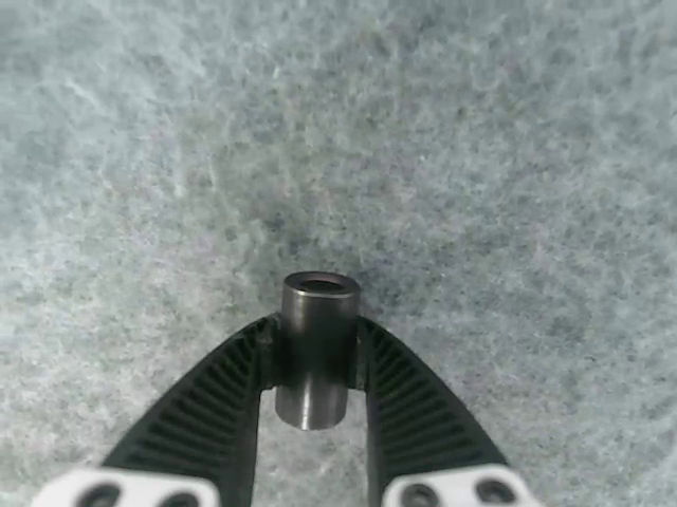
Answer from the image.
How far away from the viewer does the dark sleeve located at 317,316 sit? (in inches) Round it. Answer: 4 inches
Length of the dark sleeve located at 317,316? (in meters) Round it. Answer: 0.04 meters
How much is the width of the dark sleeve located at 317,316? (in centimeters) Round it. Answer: 2 centimeters
